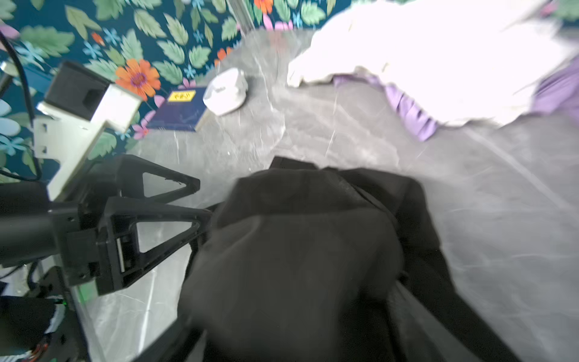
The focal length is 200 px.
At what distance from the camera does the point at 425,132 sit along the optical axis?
26.9 centimetres

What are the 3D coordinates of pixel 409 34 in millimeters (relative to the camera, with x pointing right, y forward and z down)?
(138, 259, -170)

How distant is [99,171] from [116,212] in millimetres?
79

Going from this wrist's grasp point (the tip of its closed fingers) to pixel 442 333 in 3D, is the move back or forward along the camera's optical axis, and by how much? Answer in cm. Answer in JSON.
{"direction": "back", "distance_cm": 2.9}

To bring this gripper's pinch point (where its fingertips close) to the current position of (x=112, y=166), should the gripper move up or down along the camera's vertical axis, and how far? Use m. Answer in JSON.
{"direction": "up", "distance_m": 0.059}

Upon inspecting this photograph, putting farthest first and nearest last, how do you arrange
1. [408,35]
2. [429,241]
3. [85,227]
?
1. [408,35]
2. [429,241]
3. [85,227]

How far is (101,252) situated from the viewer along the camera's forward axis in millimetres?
141

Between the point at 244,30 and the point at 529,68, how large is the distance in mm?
779

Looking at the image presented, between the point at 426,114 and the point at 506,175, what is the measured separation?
10.8cm

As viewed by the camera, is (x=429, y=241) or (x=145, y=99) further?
(x=145, y=99)

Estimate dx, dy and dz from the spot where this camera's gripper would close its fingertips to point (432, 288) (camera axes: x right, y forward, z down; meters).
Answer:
(0.120, 0.091, 0.047)

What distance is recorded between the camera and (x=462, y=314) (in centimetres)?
17.3

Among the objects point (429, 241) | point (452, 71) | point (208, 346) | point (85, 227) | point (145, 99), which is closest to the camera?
point (208, 346)

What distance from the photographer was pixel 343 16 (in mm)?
414

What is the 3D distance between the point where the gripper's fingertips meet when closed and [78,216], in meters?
0.159

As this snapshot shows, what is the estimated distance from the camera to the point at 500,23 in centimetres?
22.2

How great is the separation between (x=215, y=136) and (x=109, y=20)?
374 mm

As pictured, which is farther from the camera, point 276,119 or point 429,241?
point 276,119

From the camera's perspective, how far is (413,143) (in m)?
0.286

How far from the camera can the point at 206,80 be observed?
584mm

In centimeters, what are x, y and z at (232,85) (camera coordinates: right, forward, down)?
(-14.7, 42.5, -17.8)

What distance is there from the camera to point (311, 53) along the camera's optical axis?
0.434 metres

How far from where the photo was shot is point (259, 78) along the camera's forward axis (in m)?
0.502

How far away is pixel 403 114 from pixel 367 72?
0.084m

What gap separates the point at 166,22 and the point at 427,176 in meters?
0.726

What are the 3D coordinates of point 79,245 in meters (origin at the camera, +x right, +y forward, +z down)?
(-0.154, 0.140, 0.045)

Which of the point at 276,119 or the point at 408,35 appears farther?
the point at 276,119
